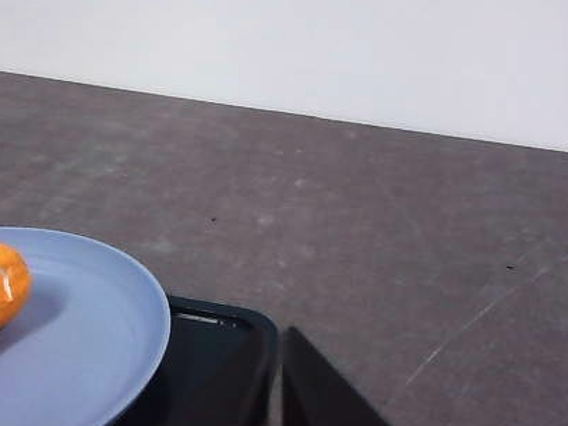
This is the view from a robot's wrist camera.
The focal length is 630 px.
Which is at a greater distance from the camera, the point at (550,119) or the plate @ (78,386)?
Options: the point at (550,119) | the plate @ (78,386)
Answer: the point at (550,119)
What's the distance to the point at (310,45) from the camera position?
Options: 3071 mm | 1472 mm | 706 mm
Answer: 706 mm
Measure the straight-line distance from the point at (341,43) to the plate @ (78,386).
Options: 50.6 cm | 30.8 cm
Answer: 50.6 cm
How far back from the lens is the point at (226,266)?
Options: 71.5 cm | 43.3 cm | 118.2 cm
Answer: 43.3 cm
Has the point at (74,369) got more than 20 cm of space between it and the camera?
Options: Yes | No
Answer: Yes
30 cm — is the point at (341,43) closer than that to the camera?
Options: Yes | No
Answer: No
